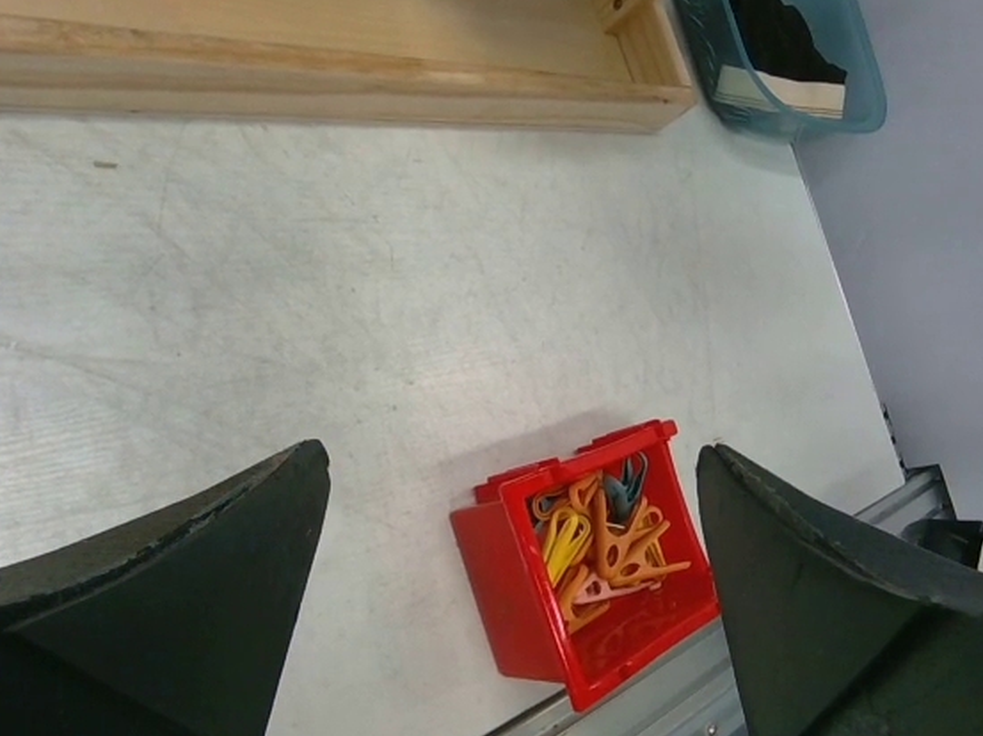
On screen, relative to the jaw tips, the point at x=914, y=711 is lower.
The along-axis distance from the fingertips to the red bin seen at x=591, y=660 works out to 1.6 inches.
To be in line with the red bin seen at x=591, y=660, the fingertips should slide 1.3 inches right.
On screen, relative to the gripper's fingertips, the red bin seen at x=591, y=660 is lower.
